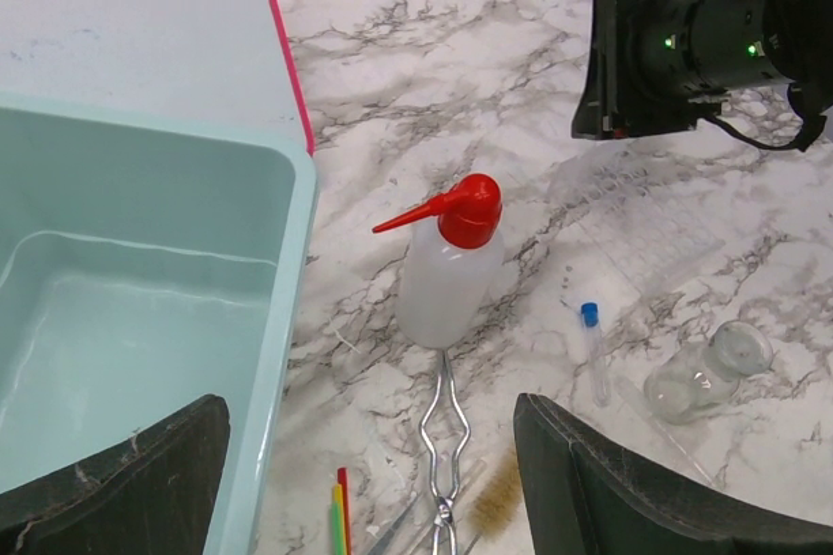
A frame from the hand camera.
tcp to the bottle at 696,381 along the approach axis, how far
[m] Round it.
0.14m
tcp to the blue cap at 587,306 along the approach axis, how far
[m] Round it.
0.23m
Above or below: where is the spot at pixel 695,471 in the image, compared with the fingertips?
below
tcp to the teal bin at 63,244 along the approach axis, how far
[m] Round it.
0.22m
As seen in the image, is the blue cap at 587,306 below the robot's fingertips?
no
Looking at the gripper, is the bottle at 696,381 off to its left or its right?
right
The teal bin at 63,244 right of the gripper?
no
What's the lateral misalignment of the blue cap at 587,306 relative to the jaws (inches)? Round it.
right by 6in
